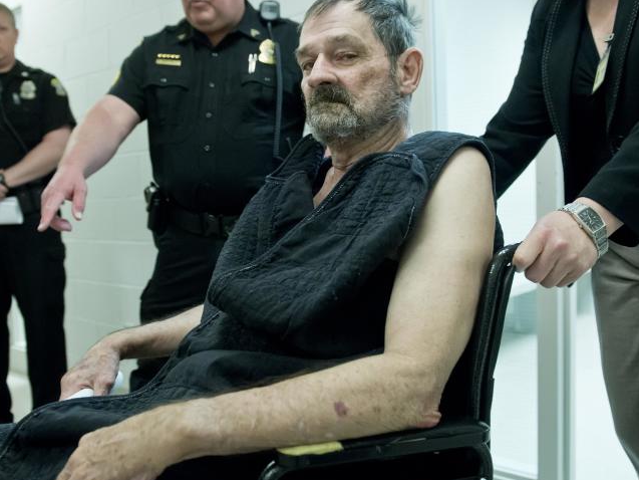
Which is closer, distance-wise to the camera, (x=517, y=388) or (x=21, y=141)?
(x=517, y=388)

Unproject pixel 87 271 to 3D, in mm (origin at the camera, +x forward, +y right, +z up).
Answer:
(3554, -1248, -170)

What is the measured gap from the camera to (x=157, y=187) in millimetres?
2244

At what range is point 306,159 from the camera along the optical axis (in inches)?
50.5

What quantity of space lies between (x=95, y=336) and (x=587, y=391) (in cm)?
241

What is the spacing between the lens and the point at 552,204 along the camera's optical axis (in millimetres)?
1884

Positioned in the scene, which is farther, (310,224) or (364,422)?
(310,224)

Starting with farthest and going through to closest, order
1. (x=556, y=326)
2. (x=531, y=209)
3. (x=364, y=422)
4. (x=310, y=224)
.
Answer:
1. (x=531, y=209)
2. (x=556, y=326)
3. (x=310, y=224)
4. (x=364, y=422)

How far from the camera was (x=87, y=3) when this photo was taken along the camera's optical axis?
3348 mm

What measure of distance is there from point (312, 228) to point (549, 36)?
24.5 inches

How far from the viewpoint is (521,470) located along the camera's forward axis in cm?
208

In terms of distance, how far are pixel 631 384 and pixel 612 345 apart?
8 centimetres

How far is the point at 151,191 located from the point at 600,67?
5.05ft

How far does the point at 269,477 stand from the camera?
2.40 ft

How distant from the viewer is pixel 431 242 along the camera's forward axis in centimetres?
92

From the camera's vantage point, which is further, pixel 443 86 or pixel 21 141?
pixel 21 141

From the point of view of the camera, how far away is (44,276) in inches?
108

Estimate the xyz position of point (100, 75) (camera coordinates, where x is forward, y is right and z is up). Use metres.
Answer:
(3.34, -1.11, 0.83)

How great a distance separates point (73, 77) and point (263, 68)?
183 centimetres

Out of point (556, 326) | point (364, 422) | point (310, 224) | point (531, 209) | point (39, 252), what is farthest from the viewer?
point (39, 252)

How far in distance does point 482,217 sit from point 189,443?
503 millimetres

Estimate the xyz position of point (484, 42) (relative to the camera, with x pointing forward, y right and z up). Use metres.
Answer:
(2.31, 0.58, 0.69)

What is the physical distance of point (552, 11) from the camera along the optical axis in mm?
1251
